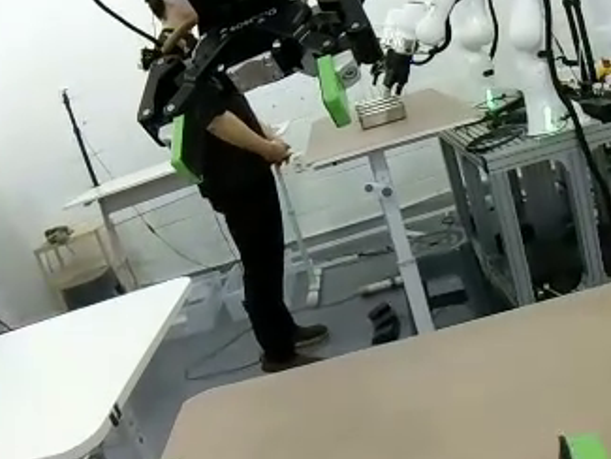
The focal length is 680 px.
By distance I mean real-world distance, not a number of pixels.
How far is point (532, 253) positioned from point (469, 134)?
1.758 feet

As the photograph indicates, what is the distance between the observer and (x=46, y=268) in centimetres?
406.2

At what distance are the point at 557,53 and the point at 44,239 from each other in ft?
11.163

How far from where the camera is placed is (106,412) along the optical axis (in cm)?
82.7

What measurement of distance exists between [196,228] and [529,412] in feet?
12.367

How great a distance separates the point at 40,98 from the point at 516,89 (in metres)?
2.994

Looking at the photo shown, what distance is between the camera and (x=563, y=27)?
2.774m

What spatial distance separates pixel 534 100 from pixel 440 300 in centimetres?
99.2

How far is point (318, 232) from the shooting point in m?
4.303

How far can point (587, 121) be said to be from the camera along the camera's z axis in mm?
2203

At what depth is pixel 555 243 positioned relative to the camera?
2.584 meters

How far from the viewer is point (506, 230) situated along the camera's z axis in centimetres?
222.4

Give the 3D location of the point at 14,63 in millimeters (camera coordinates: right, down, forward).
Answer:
(-1934, -1111, 4171)

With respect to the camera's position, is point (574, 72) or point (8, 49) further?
point (8, 49)

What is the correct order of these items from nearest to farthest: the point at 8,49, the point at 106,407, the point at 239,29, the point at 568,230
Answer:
the point at 239,29 < the point at 106,407 < the point at 568,230 < the point at 8,49

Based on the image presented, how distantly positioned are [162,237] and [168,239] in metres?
0.038

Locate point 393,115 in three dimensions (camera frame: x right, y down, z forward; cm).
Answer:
(32.4, -42.6, 251.2)

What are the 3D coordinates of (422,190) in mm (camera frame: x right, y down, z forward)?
(743, -251, 4338)

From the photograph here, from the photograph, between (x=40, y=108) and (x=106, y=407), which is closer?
(x=106, y=407)

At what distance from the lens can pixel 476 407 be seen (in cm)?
58.8

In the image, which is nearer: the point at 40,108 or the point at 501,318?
the point at 501,318

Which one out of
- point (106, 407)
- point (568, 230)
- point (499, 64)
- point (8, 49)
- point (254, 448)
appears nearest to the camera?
point (254, 448)

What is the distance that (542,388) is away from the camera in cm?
58.0
